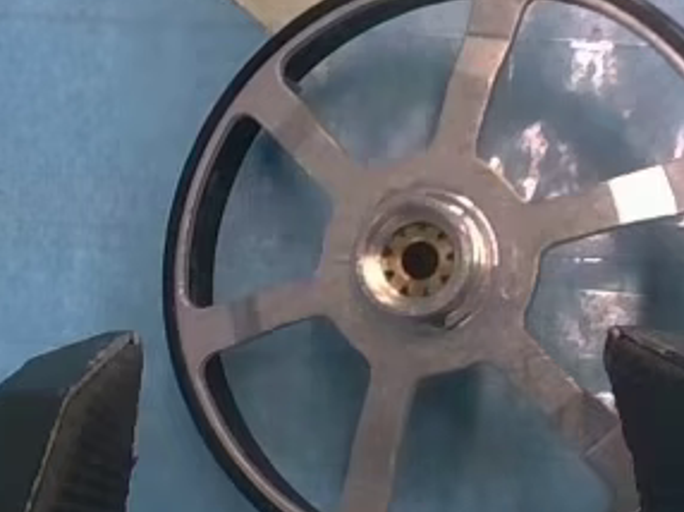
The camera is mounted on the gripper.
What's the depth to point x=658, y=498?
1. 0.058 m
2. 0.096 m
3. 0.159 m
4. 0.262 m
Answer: 2
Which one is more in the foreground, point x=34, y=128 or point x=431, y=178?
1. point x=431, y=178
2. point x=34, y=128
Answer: 1
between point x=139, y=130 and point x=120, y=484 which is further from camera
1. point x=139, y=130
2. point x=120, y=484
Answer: 1
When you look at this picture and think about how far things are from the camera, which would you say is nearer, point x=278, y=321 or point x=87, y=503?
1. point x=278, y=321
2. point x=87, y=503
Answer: 2
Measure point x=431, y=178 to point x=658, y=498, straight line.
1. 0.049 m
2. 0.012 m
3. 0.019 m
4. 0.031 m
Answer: 1
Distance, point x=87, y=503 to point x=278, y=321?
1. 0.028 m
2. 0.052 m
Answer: 2
